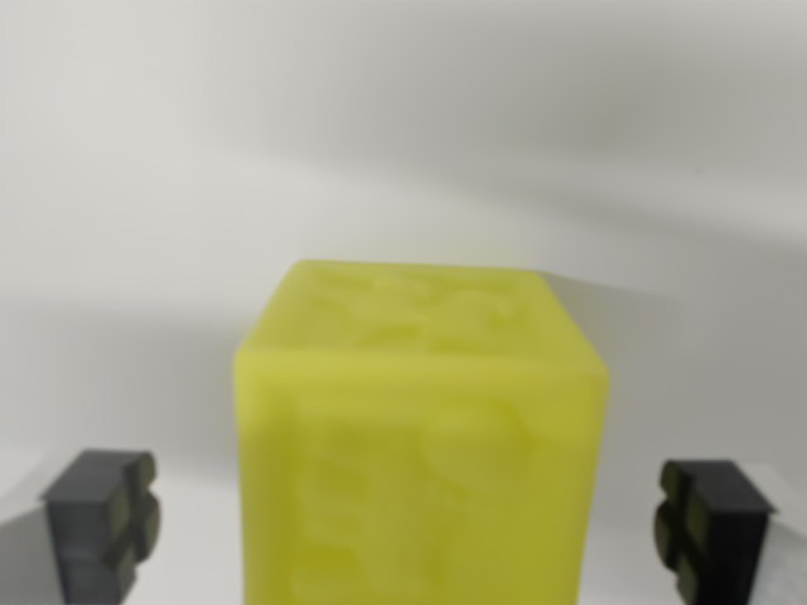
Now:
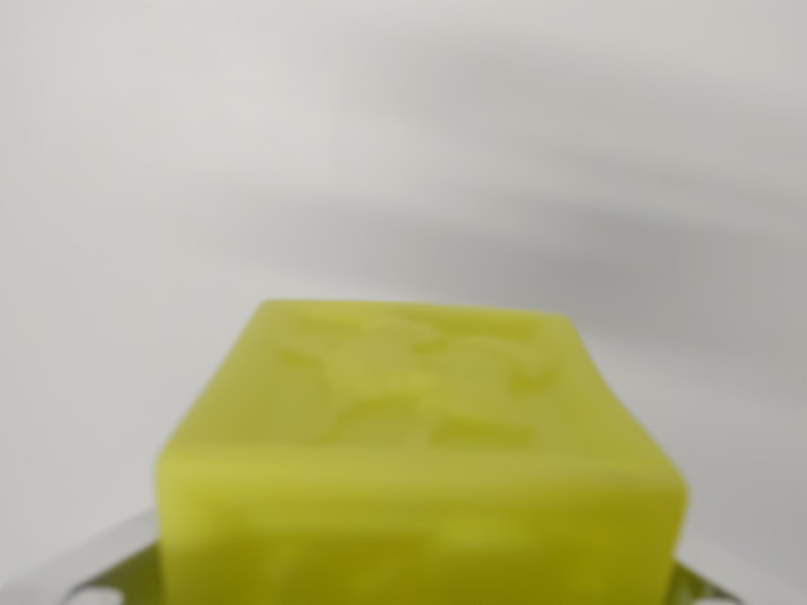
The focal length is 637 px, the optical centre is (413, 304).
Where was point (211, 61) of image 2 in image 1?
out of view
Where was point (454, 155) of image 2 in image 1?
[500, 218]
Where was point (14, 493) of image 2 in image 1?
out of view
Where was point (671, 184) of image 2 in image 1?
out of view
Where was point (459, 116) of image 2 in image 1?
[515, 122]
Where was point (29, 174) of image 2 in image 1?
out of view
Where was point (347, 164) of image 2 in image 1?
[237, 240]
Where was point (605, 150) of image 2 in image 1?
out of view
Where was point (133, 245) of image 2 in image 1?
out of view
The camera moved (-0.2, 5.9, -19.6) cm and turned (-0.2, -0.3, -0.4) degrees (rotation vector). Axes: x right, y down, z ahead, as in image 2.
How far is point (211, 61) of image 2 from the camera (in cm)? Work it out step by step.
Match in image 1: out of view, so can't triangulate
Depth ≈ 32.0 cm
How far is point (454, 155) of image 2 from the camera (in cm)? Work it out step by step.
Match in image 1: (500, 218)
Lens distortion: small
Corrected for the turn = (500, 218) rotated by (0.2, 0.3, 0.4) degrees = (504, 216)
Disparity in y = 216 − 155 = 61 px
Pixels from centre = 216 − 304 = -88 px
Depth = (focal length × move down − pixels from centre × move ahead) ÷ disparity = (637 × 5.9 − (-88) × (-19.6)) ÷ 61 = (3758.3 − 1724.8) ÷ 61 = 2033.5 ÷ 61 = 33.3 cm
